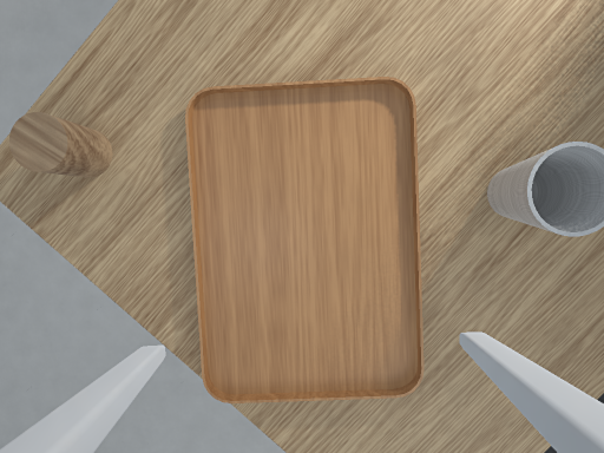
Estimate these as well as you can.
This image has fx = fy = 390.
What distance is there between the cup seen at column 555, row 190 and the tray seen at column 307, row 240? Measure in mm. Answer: 214 millimeters
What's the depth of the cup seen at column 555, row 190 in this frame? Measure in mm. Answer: 324 millimeters
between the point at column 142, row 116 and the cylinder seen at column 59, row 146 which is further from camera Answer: the point at column 142, row 116
